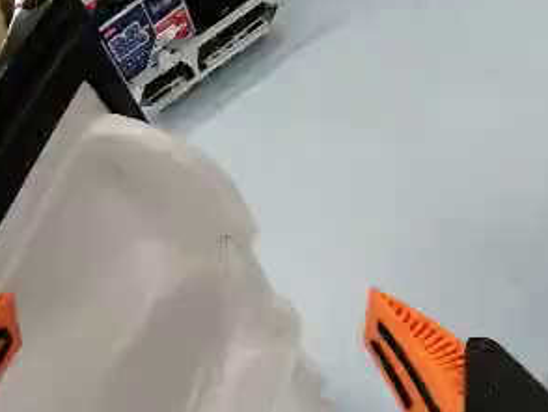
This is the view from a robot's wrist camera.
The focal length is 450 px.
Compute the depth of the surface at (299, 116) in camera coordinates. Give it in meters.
approximately 1.249 meters
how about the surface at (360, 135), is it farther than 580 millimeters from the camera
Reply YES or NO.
YES
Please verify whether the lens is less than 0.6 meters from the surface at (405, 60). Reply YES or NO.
NO
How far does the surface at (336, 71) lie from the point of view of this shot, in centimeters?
approximately 131.7 centimeters
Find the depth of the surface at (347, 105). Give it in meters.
approximately 1.238 meters
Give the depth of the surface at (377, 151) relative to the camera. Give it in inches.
approximately 44.7 inches
